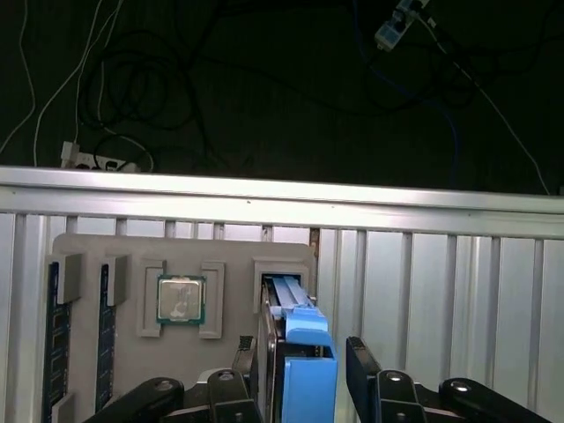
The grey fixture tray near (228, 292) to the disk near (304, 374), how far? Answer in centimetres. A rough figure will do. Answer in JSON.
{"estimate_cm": 16}
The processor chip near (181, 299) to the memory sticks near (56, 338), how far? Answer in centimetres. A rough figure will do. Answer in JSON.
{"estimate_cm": 10}
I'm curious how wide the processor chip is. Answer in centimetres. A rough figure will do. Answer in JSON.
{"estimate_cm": 4}
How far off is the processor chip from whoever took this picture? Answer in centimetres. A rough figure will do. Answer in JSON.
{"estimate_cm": 27}
